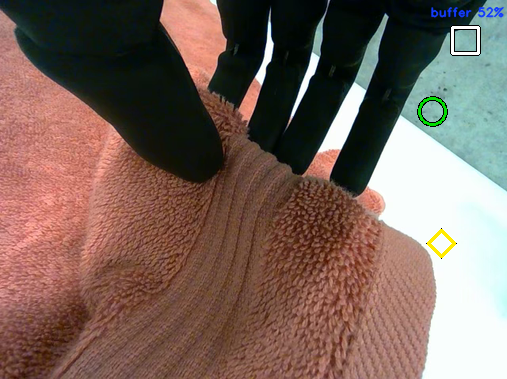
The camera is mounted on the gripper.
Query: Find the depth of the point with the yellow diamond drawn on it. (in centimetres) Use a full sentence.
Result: The camera is separated from the point with the yellow diamond drawn on it by 28.2cm.
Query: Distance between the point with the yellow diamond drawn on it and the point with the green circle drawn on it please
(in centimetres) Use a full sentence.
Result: The distance separating the point with the yellow diamond drawn on it and the point with the green circle drawn on it is roughly 38.7cm.
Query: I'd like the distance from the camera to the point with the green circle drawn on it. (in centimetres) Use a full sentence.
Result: From the viewpoint of this photo, the point with the green circle drawn on it is 57.6cm away.
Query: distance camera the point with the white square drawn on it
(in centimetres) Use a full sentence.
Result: The range from the camera to the point with the white square drawn on it is 52.0cm.
